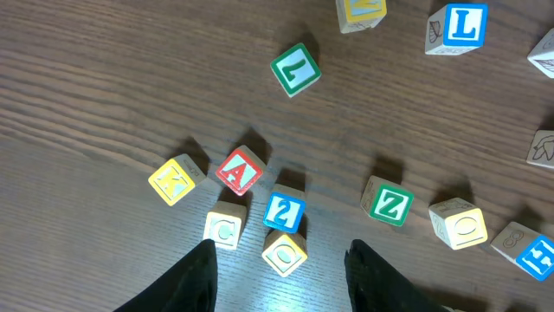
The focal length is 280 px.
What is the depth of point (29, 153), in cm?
26.7
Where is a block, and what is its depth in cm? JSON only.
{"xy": [456, 25], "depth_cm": 20.7}
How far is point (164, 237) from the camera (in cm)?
27.3
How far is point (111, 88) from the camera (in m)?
0.255
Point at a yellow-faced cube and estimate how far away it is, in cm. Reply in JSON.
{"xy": [226, 217], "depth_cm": 23.6}
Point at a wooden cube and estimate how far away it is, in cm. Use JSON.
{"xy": [456, 217], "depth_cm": 22.7}
